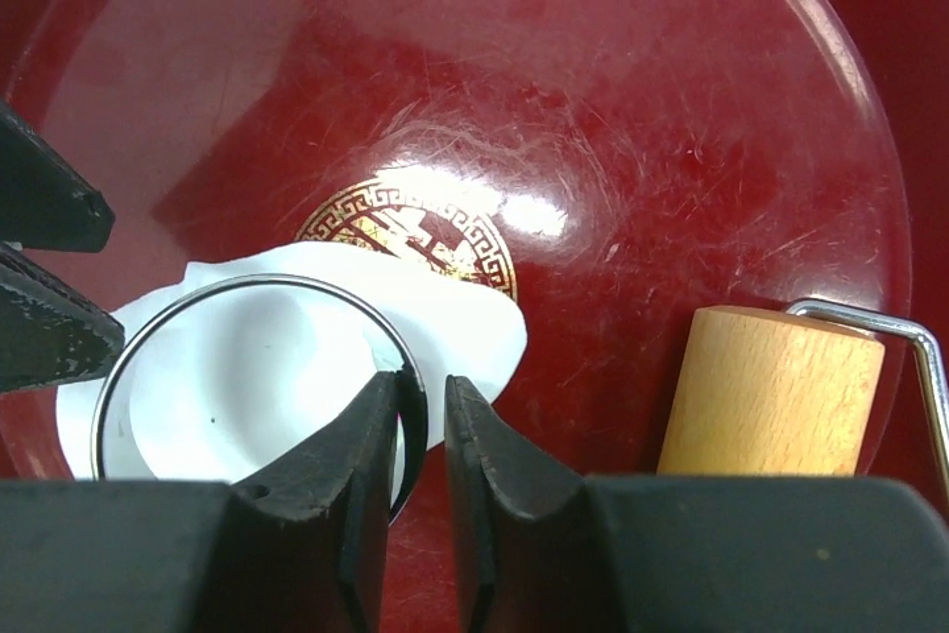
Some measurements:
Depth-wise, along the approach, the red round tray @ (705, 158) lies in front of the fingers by 5.4 cm.
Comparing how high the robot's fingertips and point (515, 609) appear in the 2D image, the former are higher.
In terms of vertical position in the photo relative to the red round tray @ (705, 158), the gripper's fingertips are further down.
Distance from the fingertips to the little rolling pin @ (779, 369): 8.3 cm.
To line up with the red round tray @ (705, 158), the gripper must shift right.
